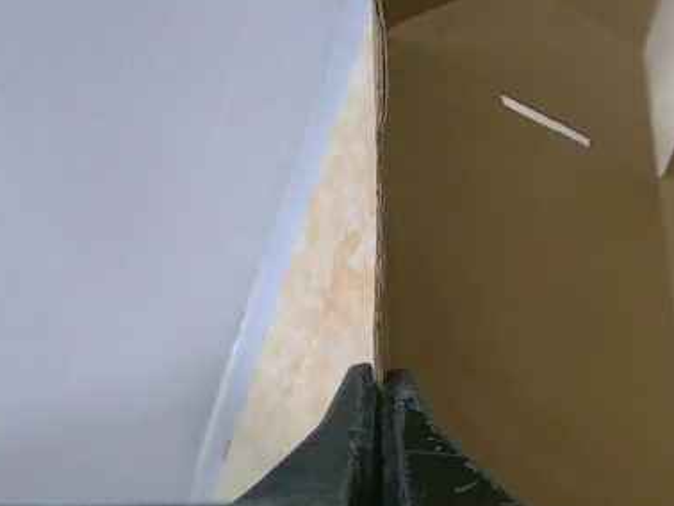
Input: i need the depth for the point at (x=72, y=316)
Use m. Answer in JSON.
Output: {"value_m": 0.607}
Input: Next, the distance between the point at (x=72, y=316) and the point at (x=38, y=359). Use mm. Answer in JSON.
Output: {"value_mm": 46}
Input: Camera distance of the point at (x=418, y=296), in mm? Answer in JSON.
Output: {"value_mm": 198}
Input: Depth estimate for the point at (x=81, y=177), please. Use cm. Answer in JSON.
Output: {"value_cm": 57.3}
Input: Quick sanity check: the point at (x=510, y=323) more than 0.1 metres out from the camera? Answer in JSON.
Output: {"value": true}
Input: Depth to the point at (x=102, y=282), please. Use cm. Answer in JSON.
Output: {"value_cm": 61.2}
